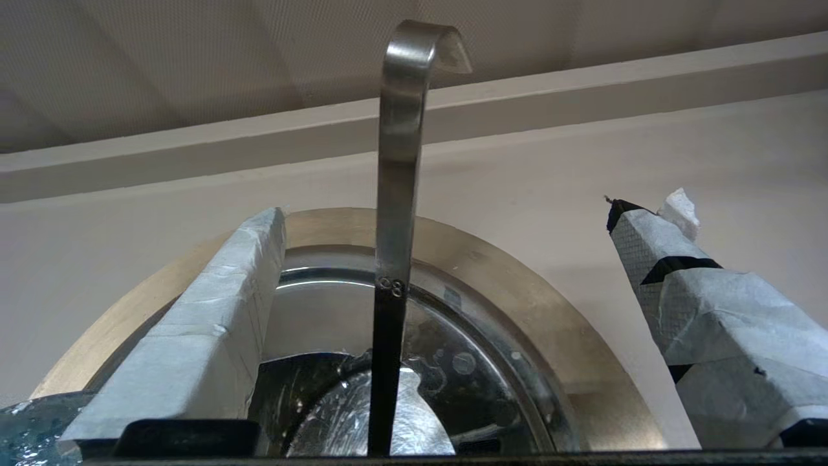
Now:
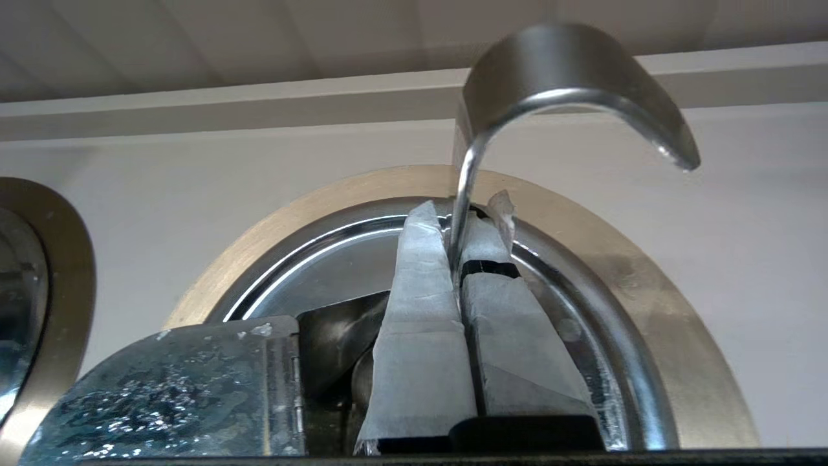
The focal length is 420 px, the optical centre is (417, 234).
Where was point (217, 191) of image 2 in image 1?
[75, 267]
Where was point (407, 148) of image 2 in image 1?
[289, 191]
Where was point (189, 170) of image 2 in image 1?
[40, 247]
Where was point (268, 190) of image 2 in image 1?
[136, 258]
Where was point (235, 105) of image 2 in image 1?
[86, 168]
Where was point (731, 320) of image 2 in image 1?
[632, 329]
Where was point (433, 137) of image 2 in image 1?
[315, 176]
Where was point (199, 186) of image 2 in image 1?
[53, 264]
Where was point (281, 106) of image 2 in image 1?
[140, 162]
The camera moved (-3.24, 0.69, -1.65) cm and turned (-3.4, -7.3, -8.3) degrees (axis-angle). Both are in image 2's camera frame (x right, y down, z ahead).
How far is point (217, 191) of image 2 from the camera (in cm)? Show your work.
Same point in image 1: (75, 267)
Lens distortion: small
Corrected for the turn = (75, 267) rotated by (3.4, 7.3, 8.3) degrees = (156, 199)
Disparity in x = 156 − 217 = -61 px
Pixels from centre = 156 − 417 = -261 px
Depth = (focal length × move right − pixels from centre × move ahead) ÷ disparity = (420 × (-3.24) − (-261) × (-1.65)) ÷ (-61) = (-1360.8 − 430.65) ÷ (-61) = -1791.45 ÷ (-61) = 29.4 cm
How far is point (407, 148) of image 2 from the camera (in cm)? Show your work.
Same point in image 1: (289, 191)
Lens distortion: small
Corrected for the turn = (289, 191) rotated by (3.4, 7.3, 8.3) degrees = (354, 153)
Disparity in x = 354 − 407 = -53 px
Pixels from centre = 354 − 417 = -63 px
Depth = (focal length × move right − pixels from centre × move ahead) ÷ disparity = (420 × (-3.24) − (-63) × (-1.65)) ÷ (-53) = (-1360.8 − 103.95) ÷ (-53) = -1464.75 ÷ (-53) = 27.6 cm
